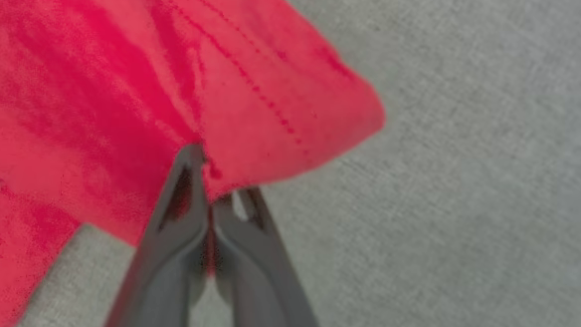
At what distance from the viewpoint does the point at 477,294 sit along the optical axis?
0.182 metres

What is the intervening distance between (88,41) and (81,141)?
3.1 cm

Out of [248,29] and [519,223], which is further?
[519,223]

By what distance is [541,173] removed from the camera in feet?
0.611

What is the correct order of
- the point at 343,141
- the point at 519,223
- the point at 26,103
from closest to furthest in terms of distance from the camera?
the point at 26,103 → the point at 343,141 → the point at 519,223

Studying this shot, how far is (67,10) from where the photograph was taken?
13.5 centimetres

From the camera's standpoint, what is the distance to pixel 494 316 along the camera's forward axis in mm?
185

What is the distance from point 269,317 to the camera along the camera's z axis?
0.069 metres

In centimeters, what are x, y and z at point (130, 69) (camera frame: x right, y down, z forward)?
(-4.8, -2.8, 14.0)

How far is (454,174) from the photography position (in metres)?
0.177

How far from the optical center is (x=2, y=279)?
0.463ft

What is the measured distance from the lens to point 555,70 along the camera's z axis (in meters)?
0.187

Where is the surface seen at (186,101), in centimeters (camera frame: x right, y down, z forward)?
(-3.1, -1.9, 14.2)

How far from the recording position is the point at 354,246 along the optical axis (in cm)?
16.8

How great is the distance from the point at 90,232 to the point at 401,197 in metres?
0.103

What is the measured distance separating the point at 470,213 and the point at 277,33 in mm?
90

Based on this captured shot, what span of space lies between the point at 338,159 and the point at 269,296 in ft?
0.315

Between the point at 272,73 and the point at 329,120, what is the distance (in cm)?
2.4

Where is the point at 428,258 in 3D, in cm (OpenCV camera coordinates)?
(4.5, 3.2, 17.6)

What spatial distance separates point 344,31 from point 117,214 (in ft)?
0.311

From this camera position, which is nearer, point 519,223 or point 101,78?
point 101,78

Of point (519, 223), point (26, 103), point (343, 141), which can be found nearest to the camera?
point (26, 103)

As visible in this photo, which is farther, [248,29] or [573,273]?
[573,273]
